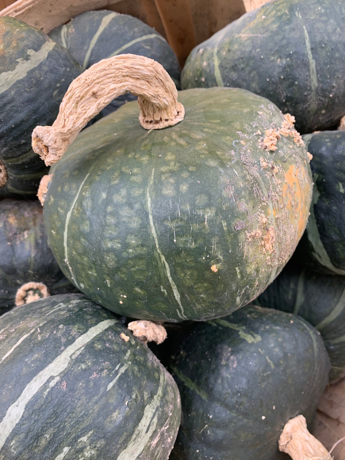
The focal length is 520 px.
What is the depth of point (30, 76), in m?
0.375
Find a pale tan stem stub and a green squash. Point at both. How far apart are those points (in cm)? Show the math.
Pale tan stem stub: at (102, 94), depth ~ 31.1 cm
Green squash: at (180, 206), depth ~ 30.8 cm
Difference across the image ~ 8.1 cm
Depth difference = 31.1 - 30.8 = 0.3 cm
Distance = sqrt(difference across the image**2 + depth difference**2) = sqrt(8.1**2 + 0.3**2) = 8.1 cm
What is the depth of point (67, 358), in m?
0.319
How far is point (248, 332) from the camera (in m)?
0.390
